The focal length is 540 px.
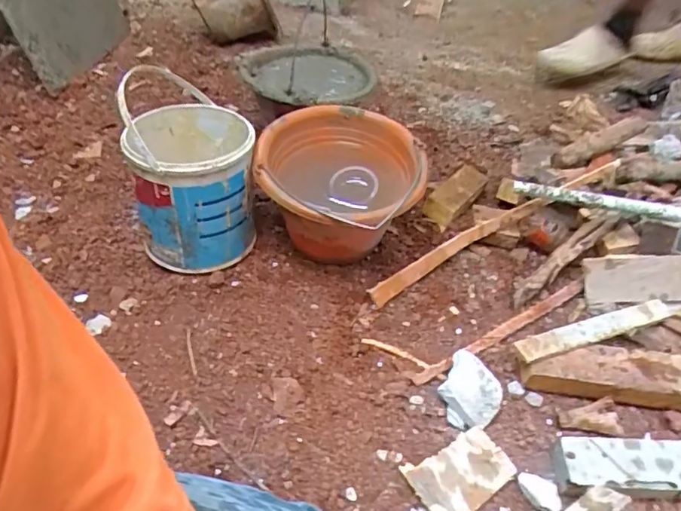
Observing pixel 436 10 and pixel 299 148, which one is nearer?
pixel 299 148

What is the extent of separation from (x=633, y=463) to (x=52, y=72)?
1.40 meters

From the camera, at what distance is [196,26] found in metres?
1.69

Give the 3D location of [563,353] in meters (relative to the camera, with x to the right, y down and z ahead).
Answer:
(0.291, 0.129, 0.714)

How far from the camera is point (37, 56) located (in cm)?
128.2

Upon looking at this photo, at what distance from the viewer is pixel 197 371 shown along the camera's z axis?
2.367 feet

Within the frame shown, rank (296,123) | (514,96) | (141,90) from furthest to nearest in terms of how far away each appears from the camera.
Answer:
(514,96) > (141,90) > (296,123)

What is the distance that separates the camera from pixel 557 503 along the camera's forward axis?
616mm

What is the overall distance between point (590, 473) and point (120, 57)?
165.7 centimetres

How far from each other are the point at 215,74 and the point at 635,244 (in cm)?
111.0

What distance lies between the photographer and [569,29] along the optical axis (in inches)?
86.28

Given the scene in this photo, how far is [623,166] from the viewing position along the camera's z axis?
3.138 ft

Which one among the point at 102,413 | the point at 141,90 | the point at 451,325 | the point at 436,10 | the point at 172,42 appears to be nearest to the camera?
the point at 102,413

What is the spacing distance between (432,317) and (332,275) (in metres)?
0.17

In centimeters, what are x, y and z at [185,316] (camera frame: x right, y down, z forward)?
(-23.3, 9.1, 80.3)

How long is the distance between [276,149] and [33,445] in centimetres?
78.6

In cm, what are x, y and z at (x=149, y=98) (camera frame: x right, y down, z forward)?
(-47.9, -39.3, 133.8)

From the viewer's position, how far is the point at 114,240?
3.056ft

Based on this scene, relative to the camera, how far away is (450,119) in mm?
1354

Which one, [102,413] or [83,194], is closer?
[102,413]

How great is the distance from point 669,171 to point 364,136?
0.55m

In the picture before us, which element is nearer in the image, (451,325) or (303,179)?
(451,325)

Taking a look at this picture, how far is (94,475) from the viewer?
238 mm
